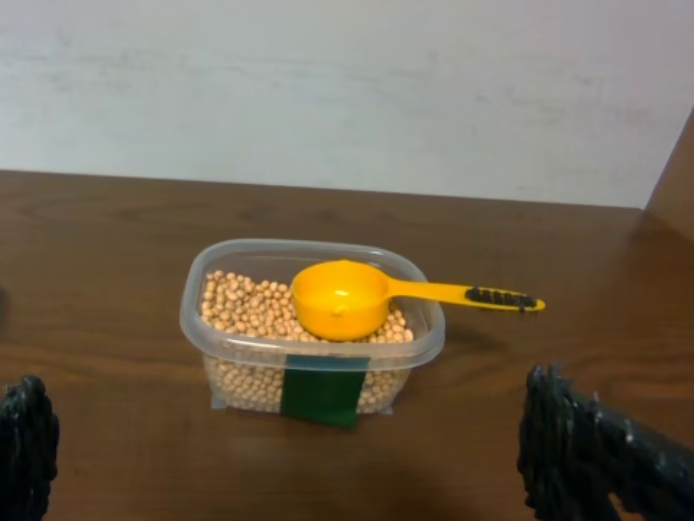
Would the gripper still be short of the yellow scoop @ (343, 290) after advancing 0.44 metres in the direction it points? Return a boolean.
false
Should the hand be moved left or right to match up with the yellow scoop @ (343, 290)? Answer in a sentence.
Pretty sure it's right.
